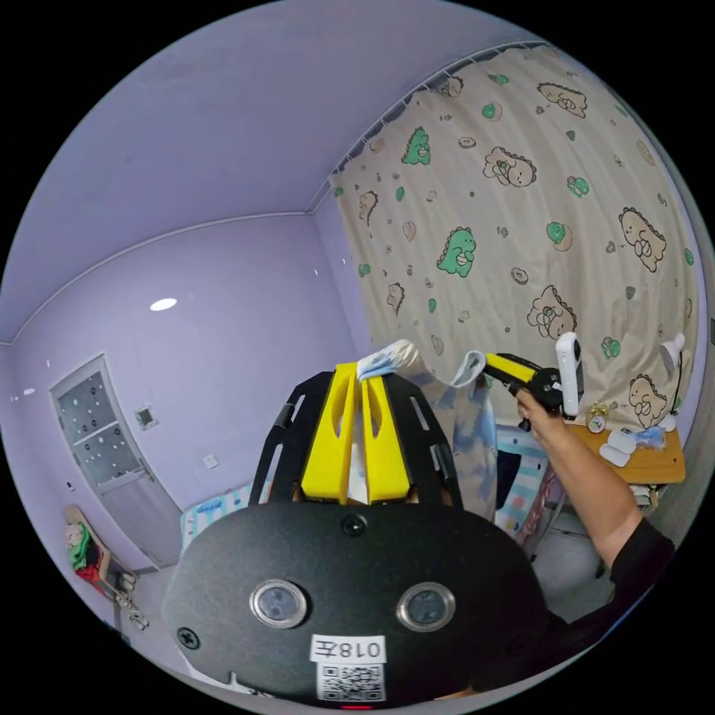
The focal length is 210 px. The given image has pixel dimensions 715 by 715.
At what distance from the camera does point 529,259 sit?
0.82m

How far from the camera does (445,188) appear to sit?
97.5cm

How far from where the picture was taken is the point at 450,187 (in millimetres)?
947
